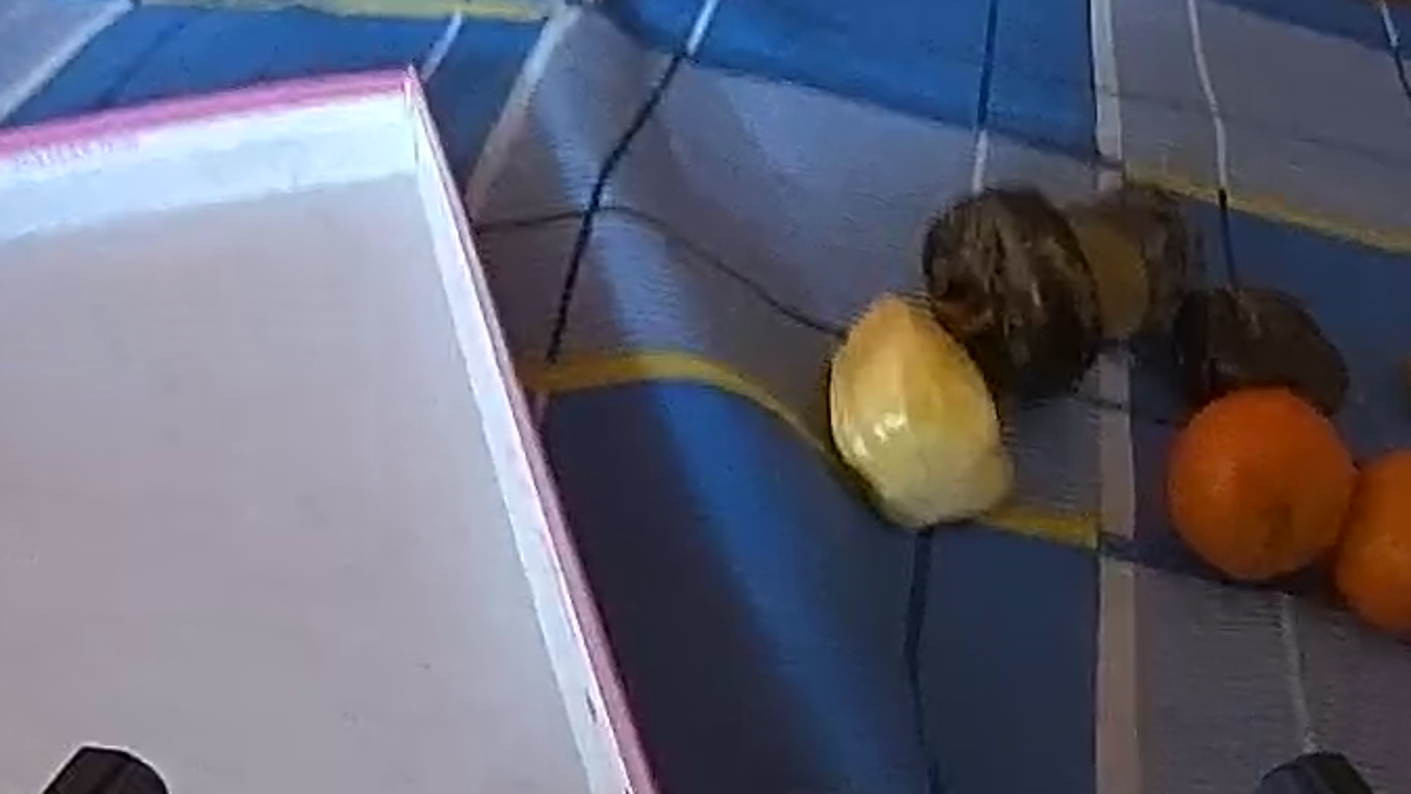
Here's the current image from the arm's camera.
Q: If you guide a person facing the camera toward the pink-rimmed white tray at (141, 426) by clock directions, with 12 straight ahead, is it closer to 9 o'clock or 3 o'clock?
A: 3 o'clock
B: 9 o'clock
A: A
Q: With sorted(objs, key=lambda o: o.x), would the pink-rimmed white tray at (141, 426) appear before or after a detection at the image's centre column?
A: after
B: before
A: B
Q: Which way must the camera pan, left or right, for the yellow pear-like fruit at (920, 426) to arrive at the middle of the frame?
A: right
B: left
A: A
